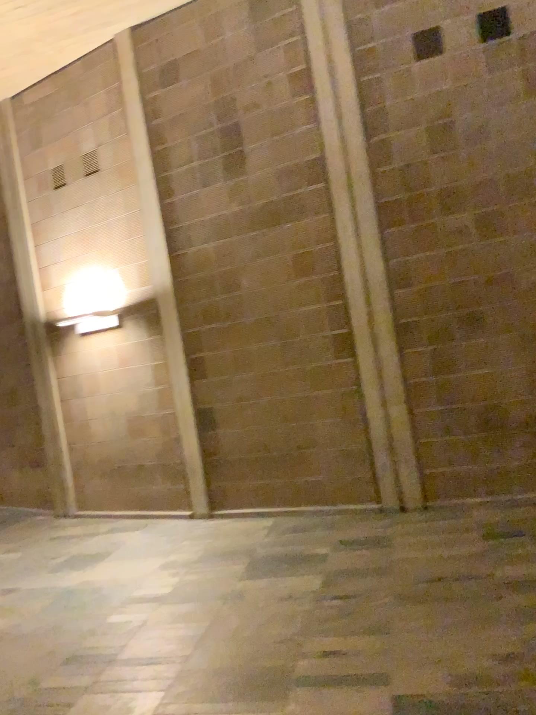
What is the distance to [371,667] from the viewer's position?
2.69m

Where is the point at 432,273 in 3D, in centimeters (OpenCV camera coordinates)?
(135, -62, 483)

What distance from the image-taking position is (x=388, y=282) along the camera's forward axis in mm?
4922

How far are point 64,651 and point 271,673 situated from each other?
4.35ft

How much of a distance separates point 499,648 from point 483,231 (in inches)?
123

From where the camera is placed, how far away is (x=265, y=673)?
2787mm

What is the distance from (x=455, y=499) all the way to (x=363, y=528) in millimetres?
822

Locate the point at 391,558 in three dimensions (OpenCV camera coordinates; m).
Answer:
(0.83, 1.40, 3.96)

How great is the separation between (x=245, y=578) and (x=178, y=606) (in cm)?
50

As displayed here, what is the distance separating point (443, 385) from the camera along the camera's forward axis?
191 inches

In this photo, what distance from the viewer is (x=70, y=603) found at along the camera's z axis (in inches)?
160

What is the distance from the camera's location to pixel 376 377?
16.3 feet

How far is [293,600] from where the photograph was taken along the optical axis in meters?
3.55

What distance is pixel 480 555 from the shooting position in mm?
3764

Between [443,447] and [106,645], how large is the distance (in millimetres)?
2945

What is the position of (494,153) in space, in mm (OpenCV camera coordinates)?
(1783, -1537, 4648)

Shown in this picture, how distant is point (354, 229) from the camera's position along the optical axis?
498cm

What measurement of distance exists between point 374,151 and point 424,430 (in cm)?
236
